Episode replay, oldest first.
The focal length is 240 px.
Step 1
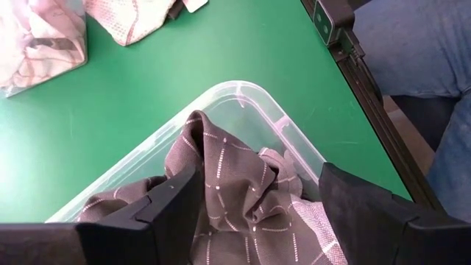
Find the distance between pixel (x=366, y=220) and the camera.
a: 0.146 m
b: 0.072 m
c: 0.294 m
b
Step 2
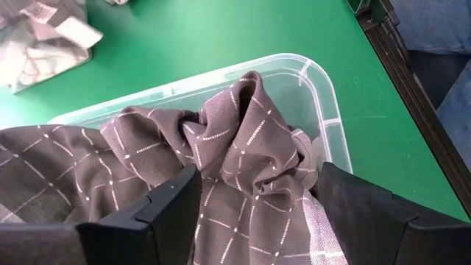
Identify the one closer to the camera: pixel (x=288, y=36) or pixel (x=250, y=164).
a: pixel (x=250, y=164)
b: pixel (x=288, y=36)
a
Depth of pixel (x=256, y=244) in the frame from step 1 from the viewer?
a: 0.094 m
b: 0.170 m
b
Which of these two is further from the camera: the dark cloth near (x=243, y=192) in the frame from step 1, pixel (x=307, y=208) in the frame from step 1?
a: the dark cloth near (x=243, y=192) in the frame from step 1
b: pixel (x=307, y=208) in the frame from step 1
a
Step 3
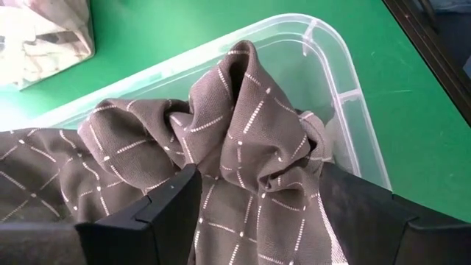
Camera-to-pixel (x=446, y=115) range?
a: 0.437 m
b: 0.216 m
b
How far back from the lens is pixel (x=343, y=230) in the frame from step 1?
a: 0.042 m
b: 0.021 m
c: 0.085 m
c
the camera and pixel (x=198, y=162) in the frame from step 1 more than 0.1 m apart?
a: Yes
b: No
a
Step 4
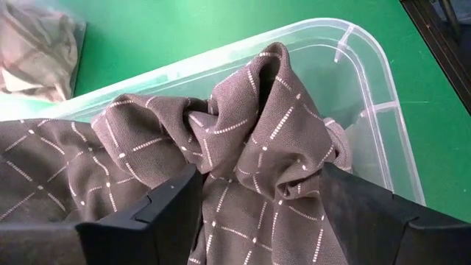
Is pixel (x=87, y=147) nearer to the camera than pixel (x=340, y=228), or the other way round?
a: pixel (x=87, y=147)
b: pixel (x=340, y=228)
b
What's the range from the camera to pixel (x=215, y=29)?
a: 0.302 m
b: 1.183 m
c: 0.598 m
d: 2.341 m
a
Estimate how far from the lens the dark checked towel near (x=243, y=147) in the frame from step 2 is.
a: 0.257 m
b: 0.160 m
b
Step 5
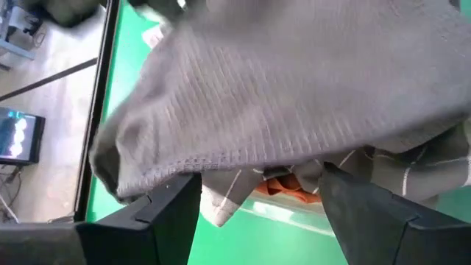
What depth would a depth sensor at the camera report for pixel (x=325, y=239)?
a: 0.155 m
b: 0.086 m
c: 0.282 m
c
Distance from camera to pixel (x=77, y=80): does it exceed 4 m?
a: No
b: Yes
a
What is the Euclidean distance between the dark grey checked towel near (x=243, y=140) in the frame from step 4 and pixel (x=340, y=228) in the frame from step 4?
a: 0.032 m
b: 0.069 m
b
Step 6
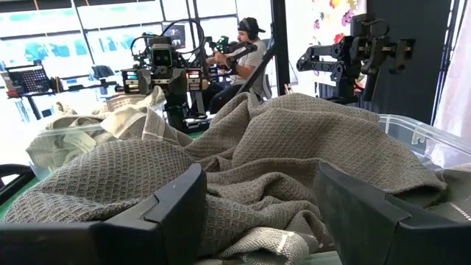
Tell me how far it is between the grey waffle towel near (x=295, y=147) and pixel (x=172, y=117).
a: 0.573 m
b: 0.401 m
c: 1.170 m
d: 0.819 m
a
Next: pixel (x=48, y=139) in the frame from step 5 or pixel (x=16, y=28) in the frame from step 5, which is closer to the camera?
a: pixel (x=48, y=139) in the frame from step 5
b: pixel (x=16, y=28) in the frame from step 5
a
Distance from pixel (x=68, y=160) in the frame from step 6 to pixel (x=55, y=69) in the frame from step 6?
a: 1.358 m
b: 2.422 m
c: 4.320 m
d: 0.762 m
c
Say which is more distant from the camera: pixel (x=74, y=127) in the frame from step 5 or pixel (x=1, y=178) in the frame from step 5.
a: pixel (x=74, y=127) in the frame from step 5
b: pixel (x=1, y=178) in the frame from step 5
b
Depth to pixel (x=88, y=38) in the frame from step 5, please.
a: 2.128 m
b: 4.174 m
a
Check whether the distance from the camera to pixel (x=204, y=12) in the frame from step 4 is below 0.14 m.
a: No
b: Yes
a
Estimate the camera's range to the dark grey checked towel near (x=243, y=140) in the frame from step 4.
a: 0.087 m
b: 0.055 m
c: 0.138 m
c
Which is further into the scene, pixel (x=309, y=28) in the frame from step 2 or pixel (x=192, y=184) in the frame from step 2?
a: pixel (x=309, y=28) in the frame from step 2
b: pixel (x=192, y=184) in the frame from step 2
a
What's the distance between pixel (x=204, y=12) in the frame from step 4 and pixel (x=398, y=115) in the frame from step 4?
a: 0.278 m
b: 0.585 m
a
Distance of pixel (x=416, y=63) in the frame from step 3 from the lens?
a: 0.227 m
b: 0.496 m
a
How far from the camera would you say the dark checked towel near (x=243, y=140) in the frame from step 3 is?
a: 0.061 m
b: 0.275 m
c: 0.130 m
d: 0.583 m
c
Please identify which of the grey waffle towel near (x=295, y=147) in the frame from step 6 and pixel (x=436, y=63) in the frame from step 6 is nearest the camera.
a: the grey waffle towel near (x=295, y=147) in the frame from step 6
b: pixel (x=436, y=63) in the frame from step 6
a
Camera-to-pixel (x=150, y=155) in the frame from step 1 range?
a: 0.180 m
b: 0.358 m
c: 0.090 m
a
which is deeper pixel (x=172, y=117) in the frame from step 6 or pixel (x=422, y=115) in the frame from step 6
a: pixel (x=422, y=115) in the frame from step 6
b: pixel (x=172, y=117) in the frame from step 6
a
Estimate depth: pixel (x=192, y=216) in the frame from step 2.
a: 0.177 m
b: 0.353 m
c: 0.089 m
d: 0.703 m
c
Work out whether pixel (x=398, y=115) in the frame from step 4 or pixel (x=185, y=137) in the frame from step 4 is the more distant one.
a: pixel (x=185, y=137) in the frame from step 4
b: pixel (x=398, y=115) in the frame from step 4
a
